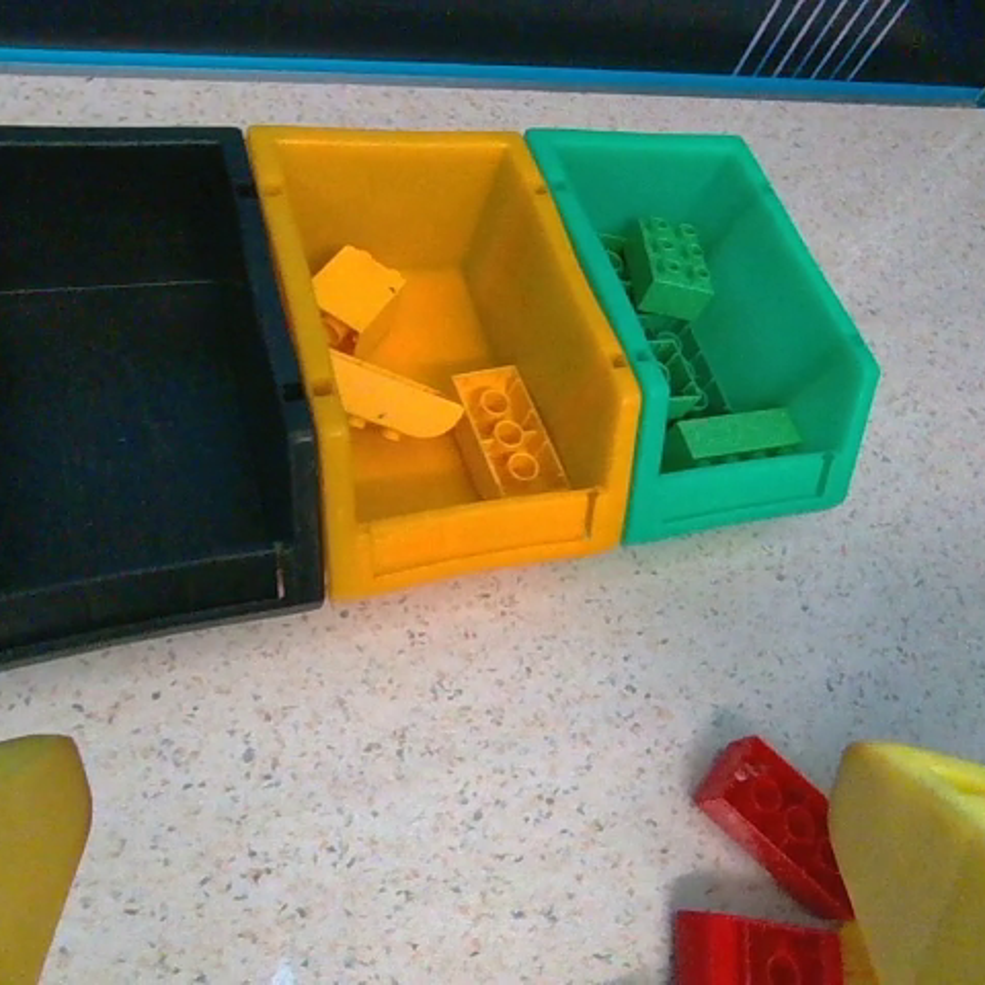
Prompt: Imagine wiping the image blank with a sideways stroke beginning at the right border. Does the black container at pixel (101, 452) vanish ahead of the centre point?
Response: no

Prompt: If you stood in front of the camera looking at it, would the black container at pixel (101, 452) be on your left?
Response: no

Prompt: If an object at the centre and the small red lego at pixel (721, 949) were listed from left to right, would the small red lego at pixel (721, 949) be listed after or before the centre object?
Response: after

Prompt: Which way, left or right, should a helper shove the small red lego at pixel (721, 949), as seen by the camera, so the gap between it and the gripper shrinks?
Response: left

